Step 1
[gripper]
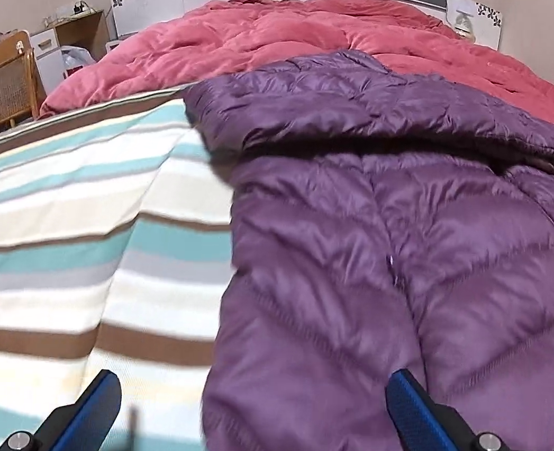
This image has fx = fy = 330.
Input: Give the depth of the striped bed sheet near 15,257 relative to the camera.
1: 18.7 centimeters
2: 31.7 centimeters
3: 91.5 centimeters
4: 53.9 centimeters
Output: 1
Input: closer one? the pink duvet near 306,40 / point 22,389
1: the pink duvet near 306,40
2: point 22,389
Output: 2
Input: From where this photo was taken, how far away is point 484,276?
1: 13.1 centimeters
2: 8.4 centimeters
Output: 1
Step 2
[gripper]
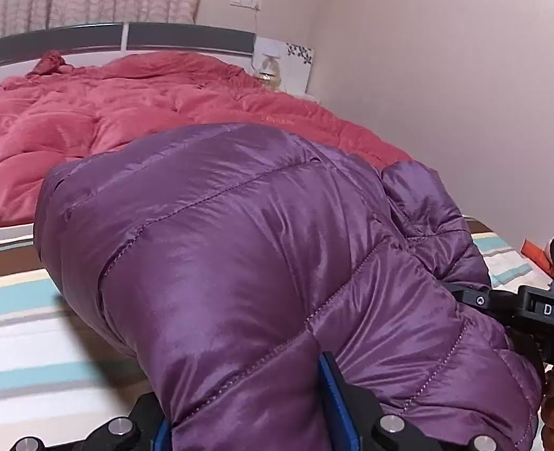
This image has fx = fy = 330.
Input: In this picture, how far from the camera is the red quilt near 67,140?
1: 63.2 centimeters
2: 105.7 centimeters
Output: 1
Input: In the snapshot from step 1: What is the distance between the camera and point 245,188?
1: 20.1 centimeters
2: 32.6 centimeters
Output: 1
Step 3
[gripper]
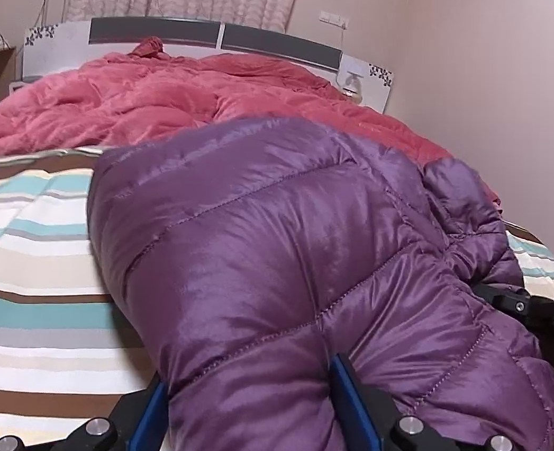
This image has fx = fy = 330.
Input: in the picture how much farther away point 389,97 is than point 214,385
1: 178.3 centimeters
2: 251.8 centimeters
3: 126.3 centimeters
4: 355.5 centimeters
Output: 2
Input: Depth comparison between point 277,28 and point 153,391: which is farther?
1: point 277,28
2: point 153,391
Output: 1
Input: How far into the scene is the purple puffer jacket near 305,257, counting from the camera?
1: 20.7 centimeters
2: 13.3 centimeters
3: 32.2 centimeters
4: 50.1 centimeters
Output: 2
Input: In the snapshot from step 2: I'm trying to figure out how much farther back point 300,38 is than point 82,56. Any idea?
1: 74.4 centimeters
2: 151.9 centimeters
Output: 1
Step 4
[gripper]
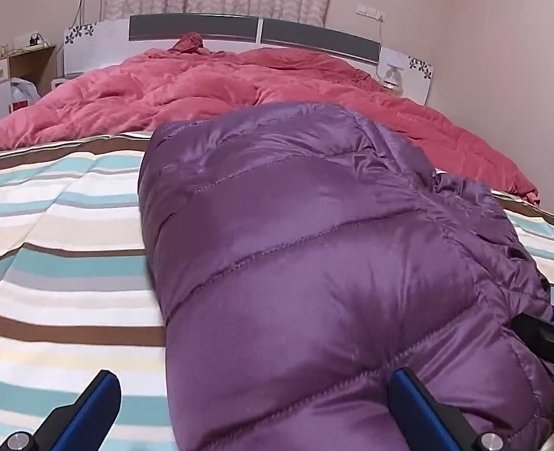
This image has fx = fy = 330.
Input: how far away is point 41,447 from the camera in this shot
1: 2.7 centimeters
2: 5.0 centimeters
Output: 2
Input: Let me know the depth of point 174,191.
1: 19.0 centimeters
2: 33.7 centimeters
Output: 1
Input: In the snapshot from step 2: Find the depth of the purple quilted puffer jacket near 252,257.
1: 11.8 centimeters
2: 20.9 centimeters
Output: 1
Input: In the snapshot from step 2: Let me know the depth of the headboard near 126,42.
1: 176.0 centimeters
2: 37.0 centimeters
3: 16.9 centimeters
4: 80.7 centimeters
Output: 1
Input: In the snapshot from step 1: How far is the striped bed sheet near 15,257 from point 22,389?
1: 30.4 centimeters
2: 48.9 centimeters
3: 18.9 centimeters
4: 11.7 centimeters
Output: 4
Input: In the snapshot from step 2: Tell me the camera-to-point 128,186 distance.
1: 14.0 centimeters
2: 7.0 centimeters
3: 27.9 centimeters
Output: 1
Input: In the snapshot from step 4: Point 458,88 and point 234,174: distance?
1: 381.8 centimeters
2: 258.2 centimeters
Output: 2
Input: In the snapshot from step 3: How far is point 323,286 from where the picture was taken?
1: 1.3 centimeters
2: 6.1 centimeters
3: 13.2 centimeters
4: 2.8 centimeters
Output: 3
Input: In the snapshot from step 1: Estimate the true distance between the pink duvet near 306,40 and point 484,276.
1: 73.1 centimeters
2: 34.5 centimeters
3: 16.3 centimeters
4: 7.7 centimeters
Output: 1
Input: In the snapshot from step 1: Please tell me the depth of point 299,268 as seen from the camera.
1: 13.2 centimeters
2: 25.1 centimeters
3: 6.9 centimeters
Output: 1
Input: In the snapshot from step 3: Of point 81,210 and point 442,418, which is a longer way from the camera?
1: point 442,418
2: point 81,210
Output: 2
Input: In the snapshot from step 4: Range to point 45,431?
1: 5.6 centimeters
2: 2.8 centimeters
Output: 1
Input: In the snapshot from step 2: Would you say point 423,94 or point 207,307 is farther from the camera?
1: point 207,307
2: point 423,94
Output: 2
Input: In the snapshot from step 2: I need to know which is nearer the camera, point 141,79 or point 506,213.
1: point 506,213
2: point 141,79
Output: 1
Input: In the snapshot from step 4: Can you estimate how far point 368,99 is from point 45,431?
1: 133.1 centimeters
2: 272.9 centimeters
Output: 1
